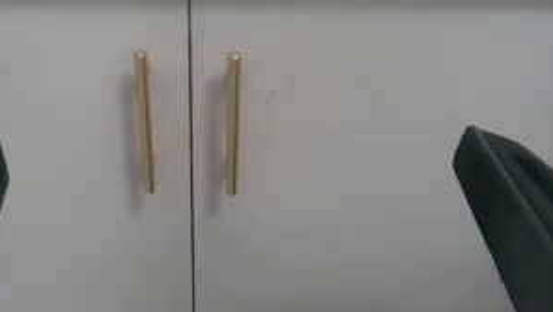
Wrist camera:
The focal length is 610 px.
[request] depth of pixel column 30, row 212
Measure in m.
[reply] 0.640 m
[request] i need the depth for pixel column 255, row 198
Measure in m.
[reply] 0.651 m
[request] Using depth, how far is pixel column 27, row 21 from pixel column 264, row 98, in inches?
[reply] 8.9 in
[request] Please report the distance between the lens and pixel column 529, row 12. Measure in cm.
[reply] 55.9 cm
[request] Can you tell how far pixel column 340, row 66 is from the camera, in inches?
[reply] 22.6 in
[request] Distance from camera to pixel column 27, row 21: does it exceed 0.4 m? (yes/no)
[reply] yes
